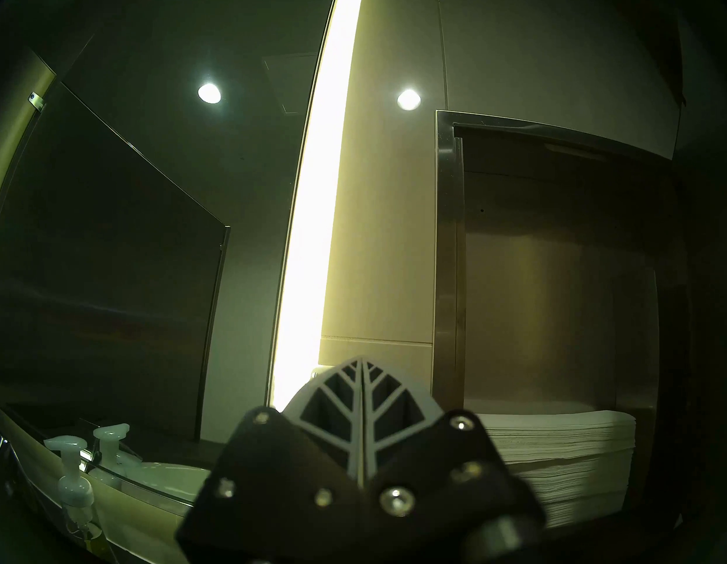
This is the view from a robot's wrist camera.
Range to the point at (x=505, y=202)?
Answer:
approx. 43 centimeters
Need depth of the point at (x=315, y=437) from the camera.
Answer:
approx. 7 centimeters
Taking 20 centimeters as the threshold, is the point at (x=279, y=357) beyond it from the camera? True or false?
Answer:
true
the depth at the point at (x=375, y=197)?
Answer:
approx. 34 centimeters
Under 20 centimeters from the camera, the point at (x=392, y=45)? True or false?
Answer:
false
